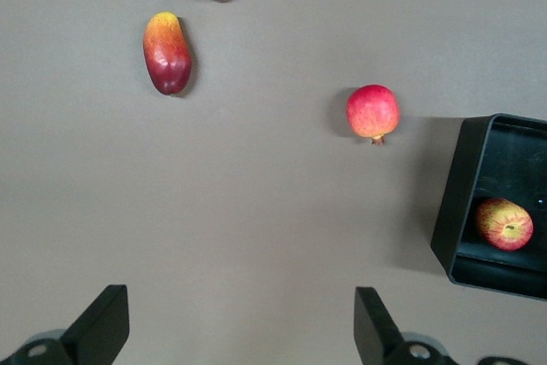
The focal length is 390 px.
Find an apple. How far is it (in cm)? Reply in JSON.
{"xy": [503, 222], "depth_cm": 55.4}
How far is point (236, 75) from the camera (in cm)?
61.3
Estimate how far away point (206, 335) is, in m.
0.69
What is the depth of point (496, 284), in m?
0.56
